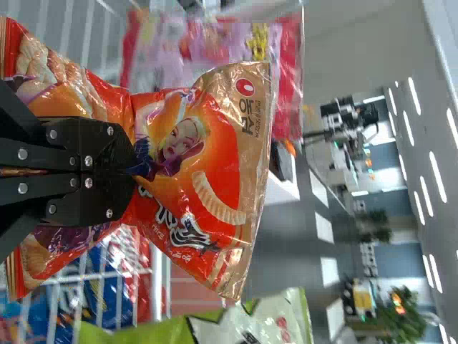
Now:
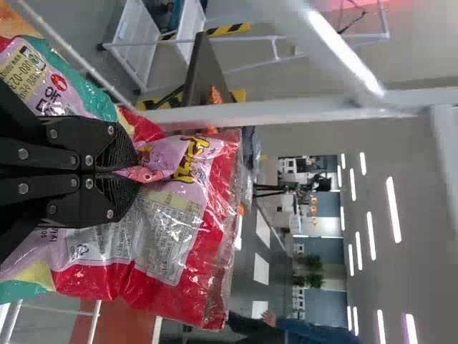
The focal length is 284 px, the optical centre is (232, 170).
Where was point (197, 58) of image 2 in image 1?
hidden
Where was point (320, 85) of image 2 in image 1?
[351, 19]
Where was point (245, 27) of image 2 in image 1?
out of view
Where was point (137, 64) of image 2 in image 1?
hidden
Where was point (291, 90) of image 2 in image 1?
[322, 32]
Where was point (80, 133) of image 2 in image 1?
on the gripper
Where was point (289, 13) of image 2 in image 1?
out of view
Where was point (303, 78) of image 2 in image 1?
[332, 17]
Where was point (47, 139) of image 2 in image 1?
on the gripper
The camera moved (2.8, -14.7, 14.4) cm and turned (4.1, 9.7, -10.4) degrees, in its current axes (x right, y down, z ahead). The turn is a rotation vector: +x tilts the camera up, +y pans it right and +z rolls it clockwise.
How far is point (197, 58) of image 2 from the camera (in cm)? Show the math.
Same point in image 1: hidden, so can't triangulate
Estimated depth ≈ 118.9 cm
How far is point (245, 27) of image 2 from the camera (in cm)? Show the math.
Same point in image 1: out of view, so can't triangulate
Estimated depth ≈ 203.9 cm
